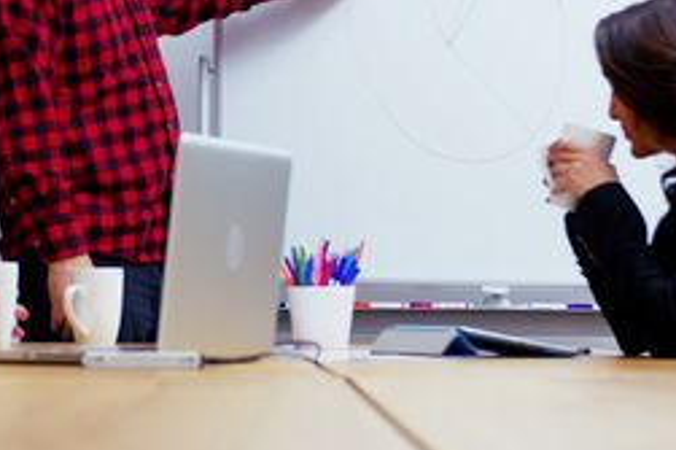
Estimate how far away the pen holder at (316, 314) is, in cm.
241.0
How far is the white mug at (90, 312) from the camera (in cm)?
208.8
